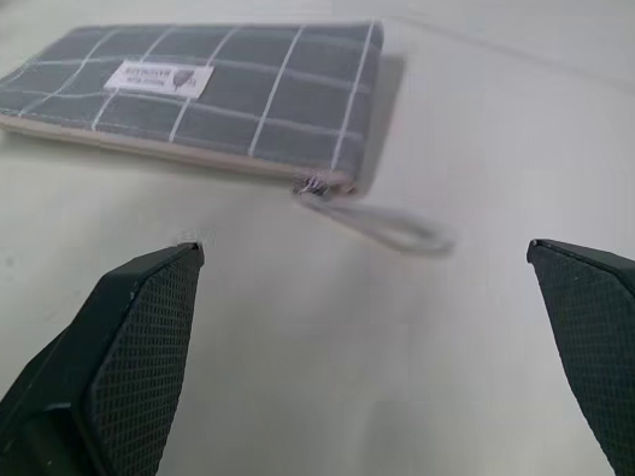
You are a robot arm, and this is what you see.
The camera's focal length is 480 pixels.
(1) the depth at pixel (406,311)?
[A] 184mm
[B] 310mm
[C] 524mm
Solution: A
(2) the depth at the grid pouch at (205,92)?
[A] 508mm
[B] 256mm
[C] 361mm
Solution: B
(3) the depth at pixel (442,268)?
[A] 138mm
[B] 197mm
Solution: B
